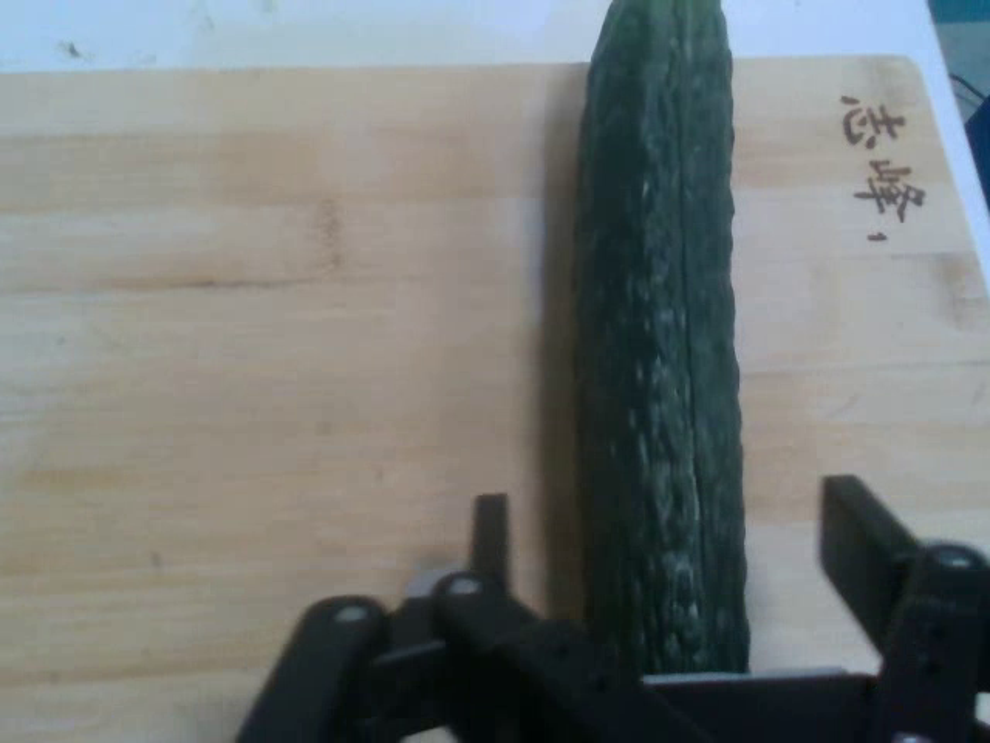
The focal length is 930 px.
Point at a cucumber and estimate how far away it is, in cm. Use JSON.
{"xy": [658, 418], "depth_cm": 20.7}
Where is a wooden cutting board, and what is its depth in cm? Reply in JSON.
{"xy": [286, 336], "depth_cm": 24.1}
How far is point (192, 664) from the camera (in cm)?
21.0
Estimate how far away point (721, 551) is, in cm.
19.9
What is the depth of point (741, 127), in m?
0.28
